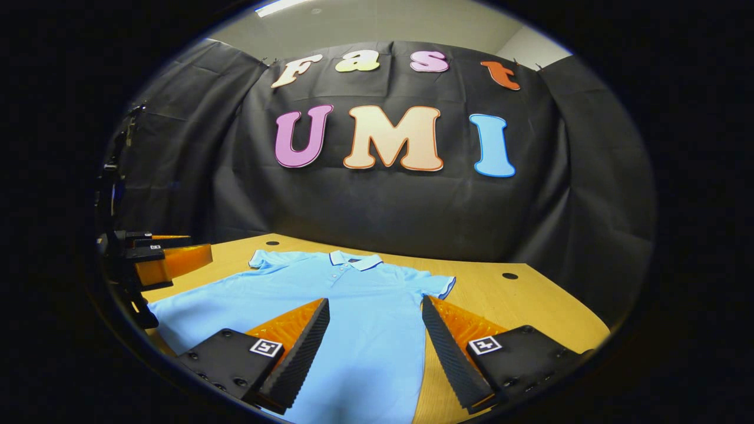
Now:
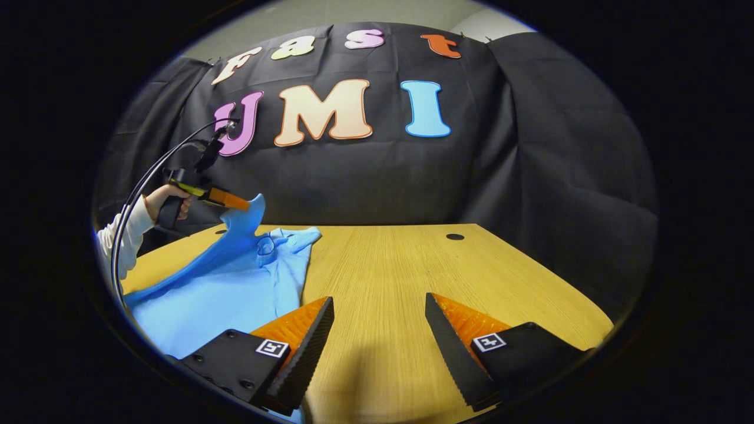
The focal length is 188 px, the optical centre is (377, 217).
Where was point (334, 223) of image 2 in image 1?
[395, 252]
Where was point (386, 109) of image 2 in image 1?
[456, 143]
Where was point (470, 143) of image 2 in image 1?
[530, 184]
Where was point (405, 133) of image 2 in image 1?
[474, 171]
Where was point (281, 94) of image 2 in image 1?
[351, 112]
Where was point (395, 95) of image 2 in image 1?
[464, 129]
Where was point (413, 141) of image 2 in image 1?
[481, 180]
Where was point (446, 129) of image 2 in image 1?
[511, 170]
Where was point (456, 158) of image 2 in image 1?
[517, 199]
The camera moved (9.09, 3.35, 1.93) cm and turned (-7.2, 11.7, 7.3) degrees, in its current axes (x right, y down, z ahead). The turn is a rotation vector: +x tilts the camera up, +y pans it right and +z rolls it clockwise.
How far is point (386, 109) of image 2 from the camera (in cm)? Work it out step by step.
In image 1: (456, 143)
Lens distortion: too large to triangulate
Depth by eye ≈ 57.8 cm
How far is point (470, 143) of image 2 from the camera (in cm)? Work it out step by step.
In image 1: (530, 184)
Lens distortion: too large to triangulate
Depth by eye ≈ 58.7 cm
